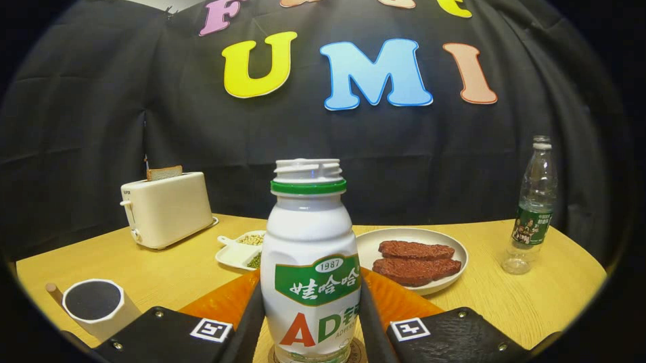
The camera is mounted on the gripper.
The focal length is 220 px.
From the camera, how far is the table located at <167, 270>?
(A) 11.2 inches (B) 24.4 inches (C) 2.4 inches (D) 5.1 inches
A
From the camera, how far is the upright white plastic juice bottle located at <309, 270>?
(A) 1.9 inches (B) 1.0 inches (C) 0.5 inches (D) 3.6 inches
D
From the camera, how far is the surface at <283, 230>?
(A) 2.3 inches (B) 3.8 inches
B
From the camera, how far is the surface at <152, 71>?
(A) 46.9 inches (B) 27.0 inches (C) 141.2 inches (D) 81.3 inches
B
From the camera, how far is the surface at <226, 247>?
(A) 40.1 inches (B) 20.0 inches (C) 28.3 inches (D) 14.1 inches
D
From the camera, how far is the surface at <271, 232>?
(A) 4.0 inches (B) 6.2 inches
A
